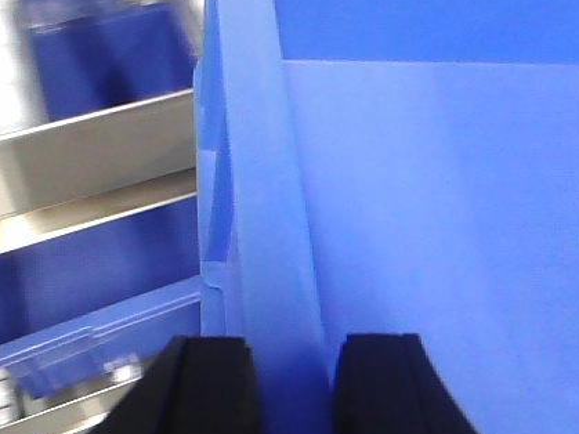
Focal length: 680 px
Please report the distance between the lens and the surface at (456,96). 36.1cm
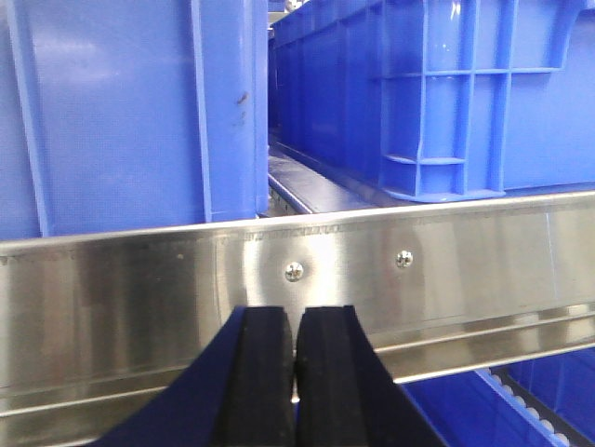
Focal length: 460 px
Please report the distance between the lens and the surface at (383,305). 25.4cm
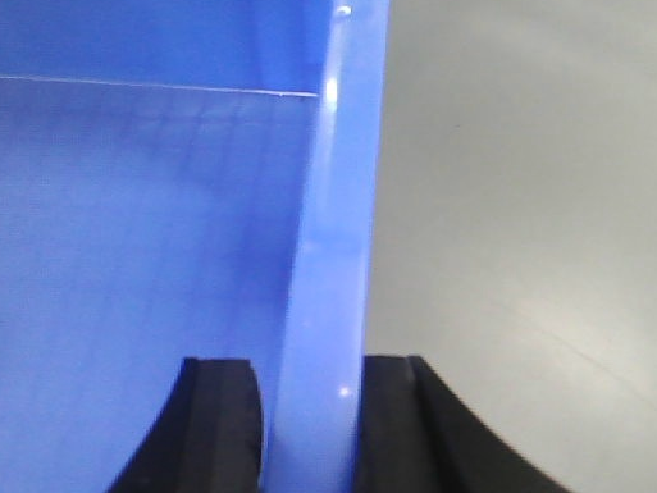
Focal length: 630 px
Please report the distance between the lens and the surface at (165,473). 8.2cm
